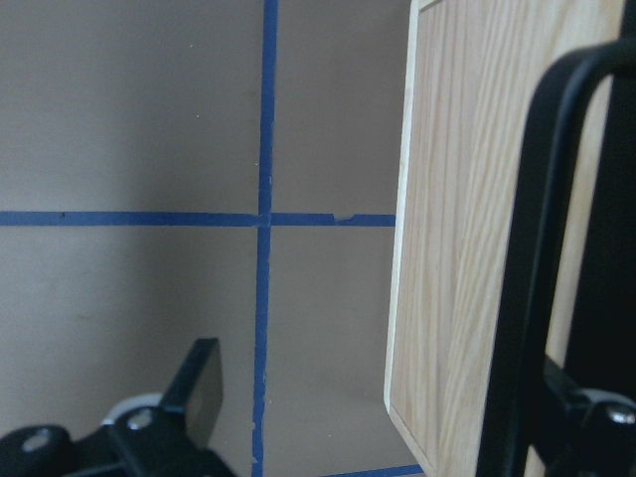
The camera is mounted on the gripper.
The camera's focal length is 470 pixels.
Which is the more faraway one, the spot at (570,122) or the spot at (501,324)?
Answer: The spot at (501,324)
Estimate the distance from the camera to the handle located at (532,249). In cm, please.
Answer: About 10.6 cm
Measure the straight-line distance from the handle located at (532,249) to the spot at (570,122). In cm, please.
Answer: About 2.9 cm
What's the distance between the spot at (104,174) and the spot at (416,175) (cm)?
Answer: About 21.8 cm
